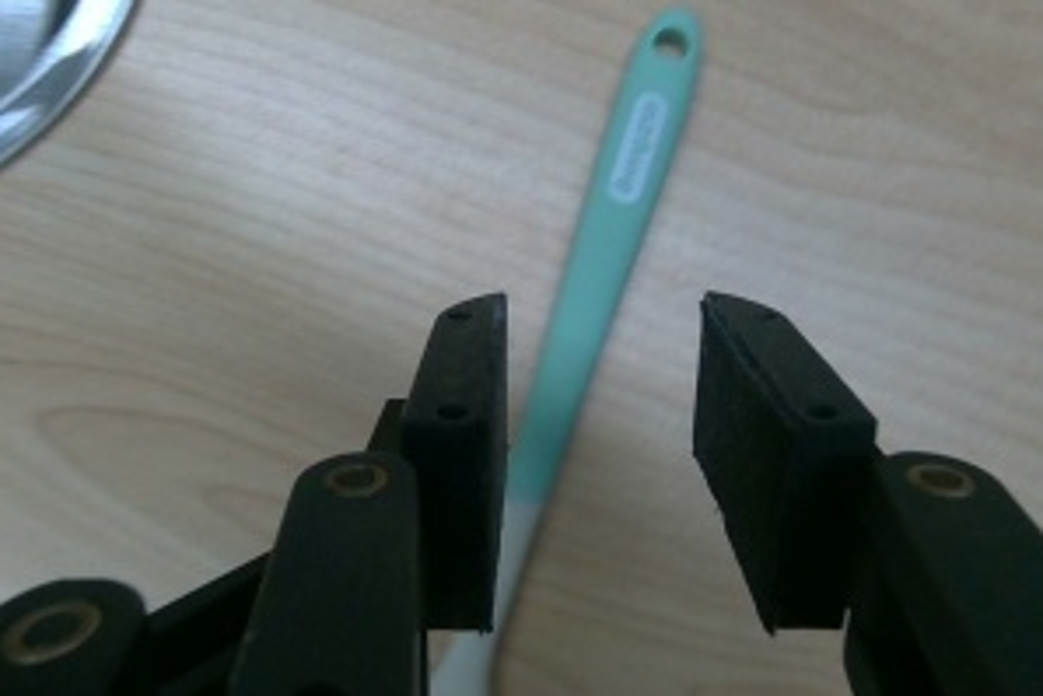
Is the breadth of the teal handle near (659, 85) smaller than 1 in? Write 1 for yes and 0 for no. 1
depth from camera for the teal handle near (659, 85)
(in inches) 6.4 in or so.
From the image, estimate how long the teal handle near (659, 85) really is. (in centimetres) Around 11.0 cm, longest side.
